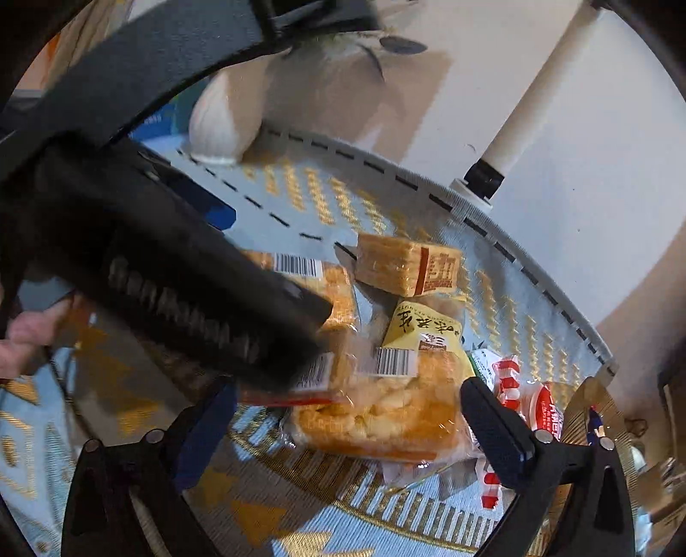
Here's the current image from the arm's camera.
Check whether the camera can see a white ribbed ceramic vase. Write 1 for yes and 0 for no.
1
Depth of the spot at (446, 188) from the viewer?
The spot at (446, 188) is at a depth of 20.4 cm.
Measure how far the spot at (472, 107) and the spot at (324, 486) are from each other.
In the real scene, the spot at (472, 107) and the spot at (324, 486) are separated by 36.6 cm, point to point.
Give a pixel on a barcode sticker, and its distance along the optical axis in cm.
(396, 362), 12.2 cm
